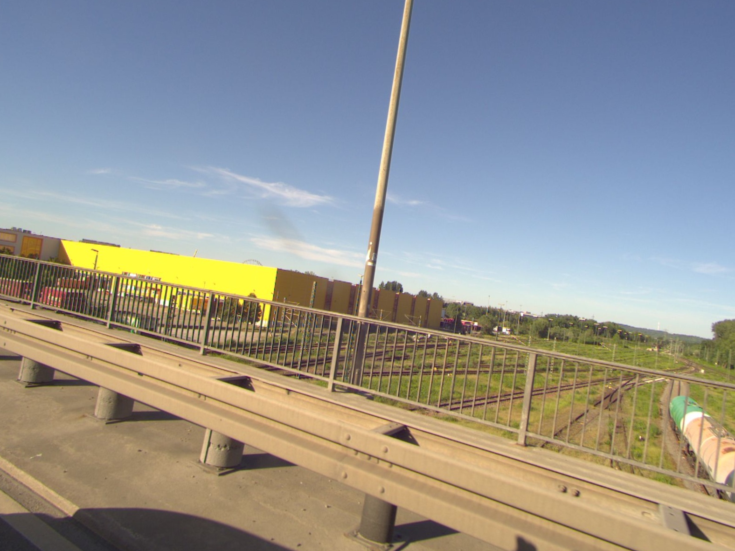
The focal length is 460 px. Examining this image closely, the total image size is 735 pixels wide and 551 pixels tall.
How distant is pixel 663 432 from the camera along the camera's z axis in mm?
52275

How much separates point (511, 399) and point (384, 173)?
5894cm

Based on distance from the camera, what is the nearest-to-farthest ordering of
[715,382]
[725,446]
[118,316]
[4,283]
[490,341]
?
[715,382] < [490,341] < [118,316] < [4,283] < [725,446]

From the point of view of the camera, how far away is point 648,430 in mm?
50926

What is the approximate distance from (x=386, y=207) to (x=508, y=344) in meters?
2.55

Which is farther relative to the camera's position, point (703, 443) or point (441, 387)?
point (441, 387)

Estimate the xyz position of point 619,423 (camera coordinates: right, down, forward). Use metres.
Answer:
(30.59, 17.23, 54.27)

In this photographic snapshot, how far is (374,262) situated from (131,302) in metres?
4.94

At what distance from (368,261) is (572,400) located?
2698 inches

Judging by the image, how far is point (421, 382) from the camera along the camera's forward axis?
192 ft

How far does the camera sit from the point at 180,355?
56.9 m

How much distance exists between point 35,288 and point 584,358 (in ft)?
34.4

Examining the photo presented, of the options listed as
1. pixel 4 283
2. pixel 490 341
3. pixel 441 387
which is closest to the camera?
pixel 490 341

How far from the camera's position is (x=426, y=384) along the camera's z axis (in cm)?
5771

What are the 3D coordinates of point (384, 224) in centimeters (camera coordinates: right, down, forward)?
(22, -64, 600)

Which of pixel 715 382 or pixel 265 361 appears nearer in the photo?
pixel 715 382

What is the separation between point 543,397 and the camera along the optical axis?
215 feet

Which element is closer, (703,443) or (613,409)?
(703,443)

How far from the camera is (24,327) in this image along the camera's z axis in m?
4.08

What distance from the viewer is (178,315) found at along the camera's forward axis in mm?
7646

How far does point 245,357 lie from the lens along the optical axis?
57.1 meters

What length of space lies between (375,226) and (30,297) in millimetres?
8079

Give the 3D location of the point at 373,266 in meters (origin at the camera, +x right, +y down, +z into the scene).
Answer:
(0.09, -0.12, 6.25)
